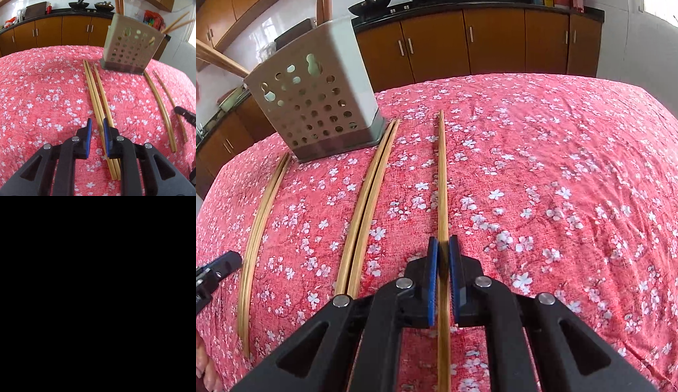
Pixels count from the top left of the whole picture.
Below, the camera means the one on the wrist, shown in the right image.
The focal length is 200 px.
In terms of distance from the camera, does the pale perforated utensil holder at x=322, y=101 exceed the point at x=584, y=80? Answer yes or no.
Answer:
No
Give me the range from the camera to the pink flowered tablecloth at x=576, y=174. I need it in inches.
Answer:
Approx. 5.7 inches
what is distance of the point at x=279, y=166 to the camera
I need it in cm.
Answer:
Approx. 23.2 centimetres
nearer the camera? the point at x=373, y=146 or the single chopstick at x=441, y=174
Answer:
The single chopstick at x=441, y=174
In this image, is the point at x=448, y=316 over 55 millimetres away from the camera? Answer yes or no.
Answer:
Yes
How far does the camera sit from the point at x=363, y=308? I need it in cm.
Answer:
Approx. 6.8 centimetres
